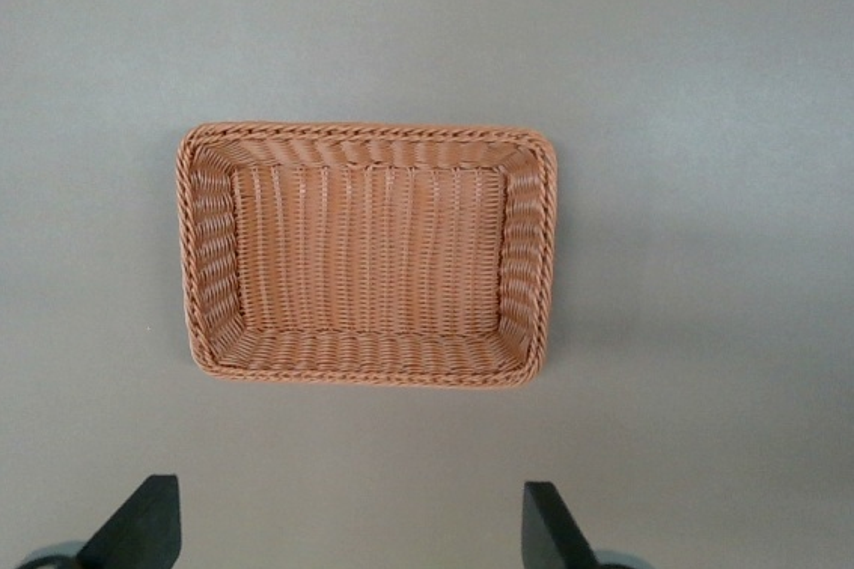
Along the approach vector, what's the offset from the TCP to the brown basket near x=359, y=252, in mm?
It's 444mm.
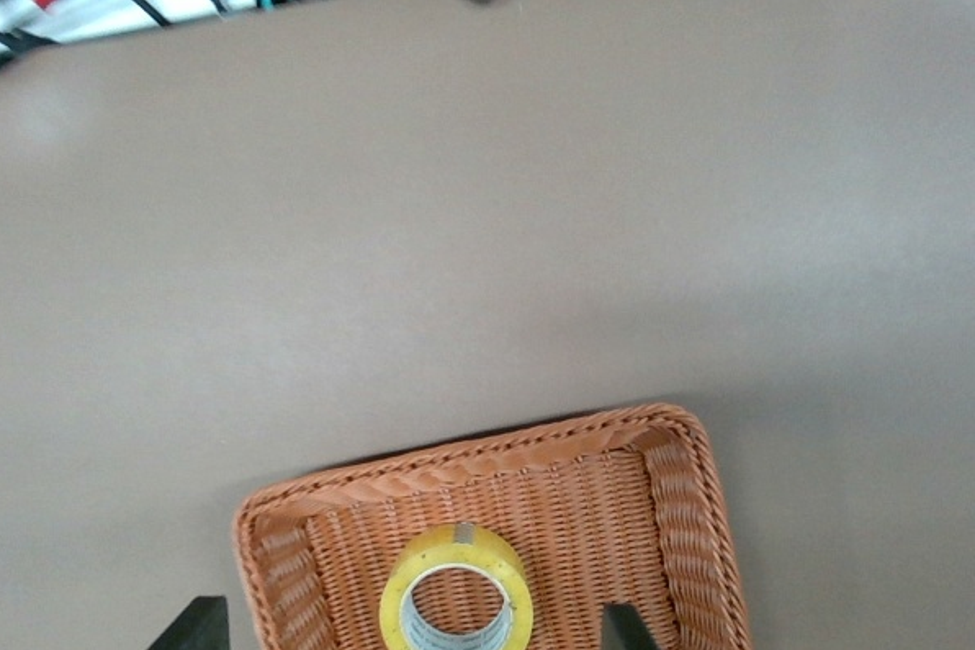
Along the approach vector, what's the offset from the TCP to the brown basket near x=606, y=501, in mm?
It's 332mm.
